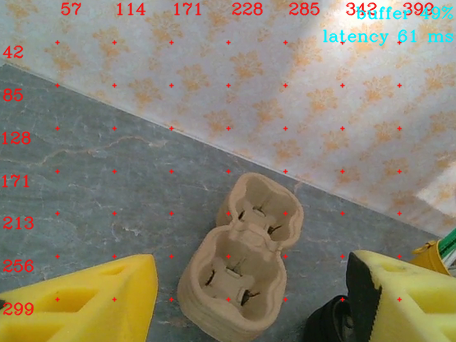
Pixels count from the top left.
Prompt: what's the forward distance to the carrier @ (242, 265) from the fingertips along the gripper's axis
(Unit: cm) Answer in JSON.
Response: {"answer_cm": 22.2}

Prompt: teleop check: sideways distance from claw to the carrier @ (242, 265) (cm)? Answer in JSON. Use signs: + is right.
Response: {"right_cm": -0.9}

